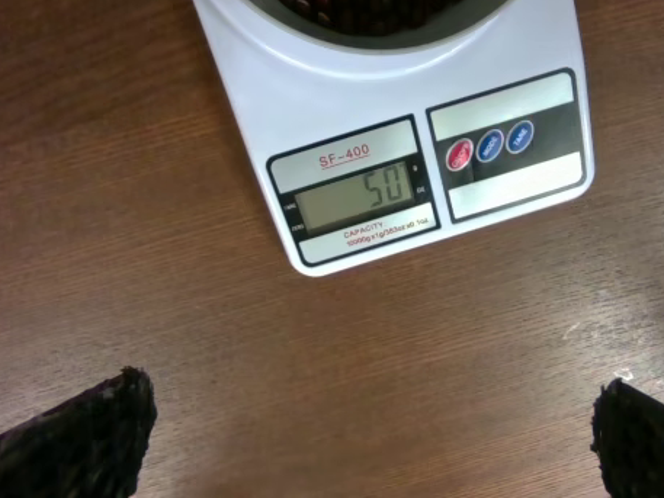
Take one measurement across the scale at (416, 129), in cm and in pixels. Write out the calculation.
True span ≈ 15.2 cm
Opposite edges: (240, 130), (577, 31)
Span in pixels = sqrt((577 - 240)^2 + (130 - 31)^2) = 351 px
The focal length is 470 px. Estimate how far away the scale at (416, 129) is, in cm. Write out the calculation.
Depth = focal length * true span / span in pixels = 470 * 15.2 / 351 = 20.4 cm
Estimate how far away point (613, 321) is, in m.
0.27
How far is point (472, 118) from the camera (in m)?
0.21
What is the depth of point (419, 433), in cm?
27.3
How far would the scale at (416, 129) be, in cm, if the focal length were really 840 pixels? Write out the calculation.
Depth = focal length * true span / span in pixels = 840 * 15.2 / 351 = 36.4 cm
